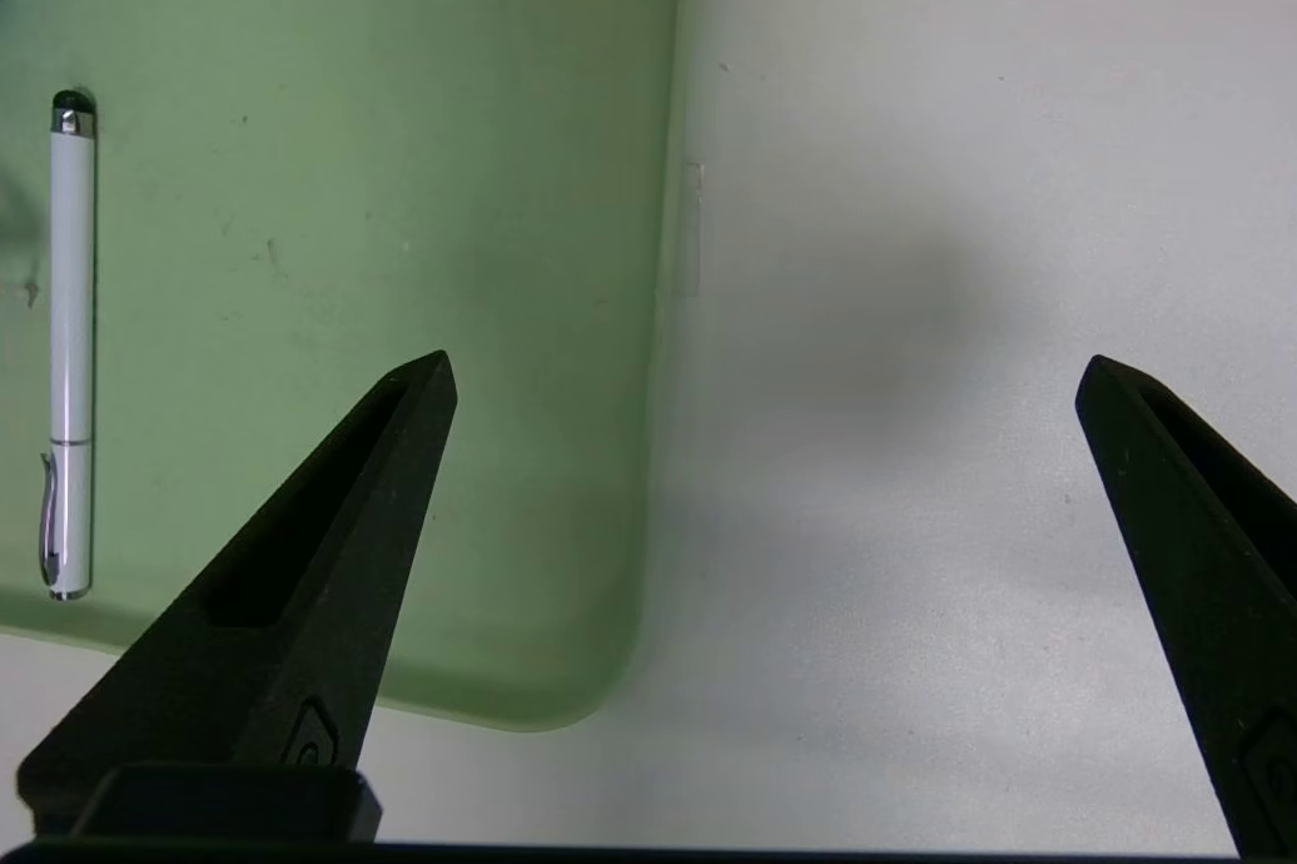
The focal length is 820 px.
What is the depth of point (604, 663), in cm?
21.3
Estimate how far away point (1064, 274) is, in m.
0.18
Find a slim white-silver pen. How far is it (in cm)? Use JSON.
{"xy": [71, 337], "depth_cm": 21.8}
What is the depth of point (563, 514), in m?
0.21
